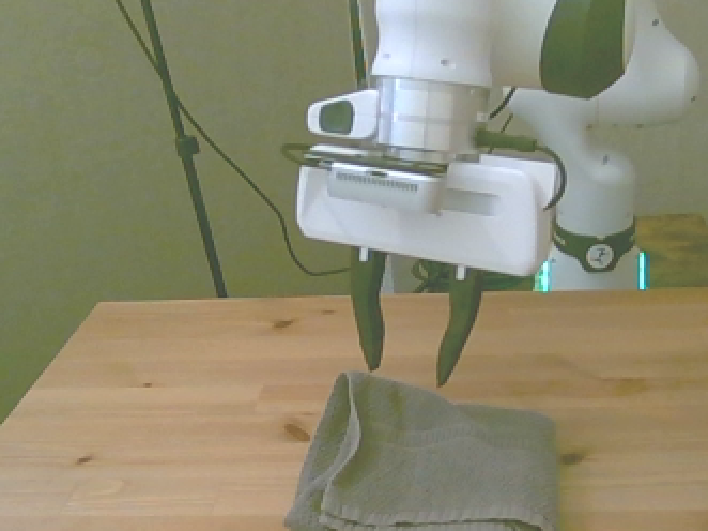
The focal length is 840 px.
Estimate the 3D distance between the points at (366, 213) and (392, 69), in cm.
11.1
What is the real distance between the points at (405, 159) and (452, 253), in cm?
7.5
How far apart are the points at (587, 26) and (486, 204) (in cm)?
14.7
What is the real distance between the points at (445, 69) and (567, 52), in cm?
10.4
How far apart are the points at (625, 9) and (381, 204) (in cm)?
22.8
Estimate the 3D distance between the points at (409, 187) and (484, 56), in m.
0.106
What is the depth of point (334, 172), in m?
0.642
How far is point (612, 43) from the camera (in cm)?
61.7
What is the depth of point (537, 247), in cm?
59.6
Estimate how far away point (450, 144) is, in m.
0.585
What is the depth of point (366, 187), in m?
0.635
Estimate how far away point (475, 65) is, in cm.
57.9
